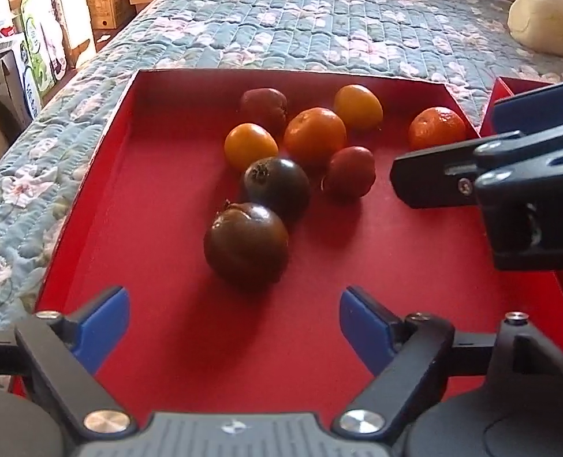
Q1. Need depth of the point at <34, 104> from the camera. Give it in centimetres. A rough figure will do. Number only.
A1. 93

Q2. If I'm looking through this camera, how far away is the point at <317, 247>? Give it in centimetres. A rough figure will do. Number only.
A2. 23

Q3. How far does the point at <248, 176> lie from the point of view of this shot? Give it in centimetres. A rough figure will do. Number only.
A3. 22

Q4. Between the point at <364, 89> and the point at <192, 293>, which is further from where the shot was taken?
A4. point at <364, 89>

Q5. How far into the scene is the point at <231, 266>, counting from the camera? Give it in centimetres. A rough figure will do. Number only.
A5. 19

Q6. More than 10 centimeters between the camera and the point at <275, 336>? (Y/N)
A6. Y

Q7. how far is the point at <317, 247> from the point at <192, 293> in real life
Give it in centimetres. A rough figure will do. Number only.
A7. 7

